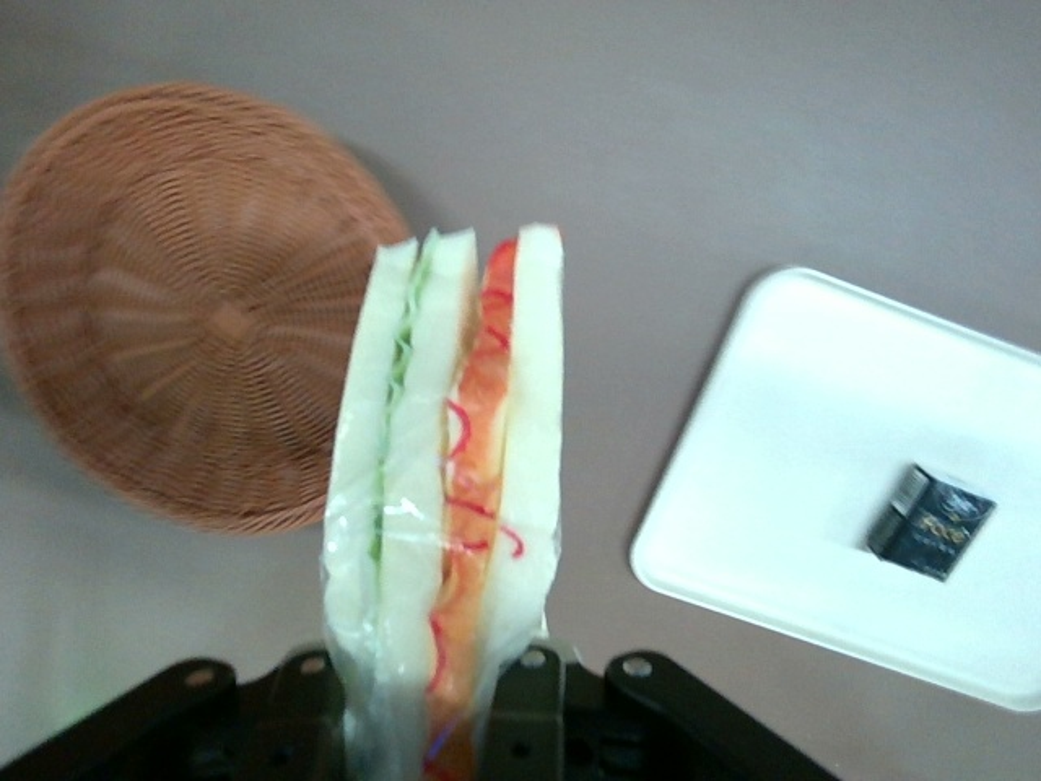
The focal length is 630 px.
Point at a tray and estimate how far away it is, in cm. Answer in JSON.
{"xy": [814, 472], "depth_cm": 46.9}
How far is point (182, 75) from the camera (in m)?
0.410
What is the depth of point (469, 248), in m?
0.167
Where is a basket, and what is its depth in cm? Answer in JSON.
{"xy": [186, 301], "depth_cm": 44.2}
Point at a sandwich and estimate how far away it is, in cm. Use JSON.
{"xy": [441, 519], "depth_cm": 11.6}
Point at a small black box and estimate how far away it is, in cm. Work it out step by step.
Position in the image: (929, 519)
Edges: (902, 566), (952, 485)
Apparent size = sqrt((952 - 902)**2 + (566 - 485)**2) = 95 px
True size ~ 6.8 cm
Depth = focal length * true size / apparent size = 630 * 6.8 / 95 = 45.1 cm
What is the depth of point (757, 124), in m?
0.402
